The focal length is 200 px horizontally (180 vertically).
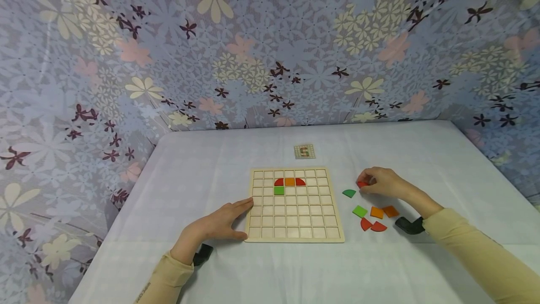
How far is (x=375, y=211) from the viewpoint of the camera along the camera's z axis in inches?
19.02

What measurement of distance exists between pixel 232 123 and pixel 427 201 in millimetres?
589

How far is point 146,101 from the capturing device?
0.643 m

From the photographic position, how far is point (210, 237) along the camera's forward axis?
40.8 cm

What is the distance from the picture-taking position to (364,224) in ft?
1.522

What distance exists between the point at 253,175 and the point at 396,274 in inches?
15.46

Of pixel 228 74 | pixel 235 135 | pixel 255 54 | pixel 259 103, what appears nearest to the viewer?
pixel 255 54

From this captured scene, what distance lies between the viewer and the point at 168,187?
1.940 ft

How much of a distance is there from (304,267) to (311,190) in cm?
19.7

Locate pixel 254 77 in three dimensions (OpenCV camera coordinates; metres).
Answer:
(-0.025, -0.222, 0.548)

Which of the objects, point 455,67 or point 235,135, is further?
point 235,135

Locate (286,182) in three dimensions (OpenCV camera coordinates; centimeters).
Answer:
(6.2, 9.4, 56.2)

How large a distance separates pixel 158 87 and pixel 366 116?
0.662 metres

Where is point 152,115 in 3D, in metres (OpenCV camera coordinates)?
(-0.378, -0.135, 0.688)

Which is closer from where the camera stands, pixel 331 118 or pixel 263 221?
pixel 263 221

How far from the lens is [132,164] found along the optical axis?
2.024 feet

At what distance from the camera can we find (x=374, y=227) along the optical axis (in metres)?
0.457

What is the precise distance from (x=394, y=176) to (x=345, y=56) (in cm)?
31.4

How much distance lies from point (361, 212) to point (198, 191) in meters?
0.425

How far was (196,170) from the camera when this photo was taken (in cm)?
62.7

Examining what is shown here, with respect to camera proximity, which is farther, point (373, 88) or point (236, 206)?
point (373, 88)

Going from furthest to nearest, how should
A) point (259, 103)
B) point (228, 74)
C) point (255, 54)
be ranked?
point (259, 103) → point (228, 74) → point (255, 54)

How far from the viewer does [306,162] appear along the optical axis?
60.7 cm
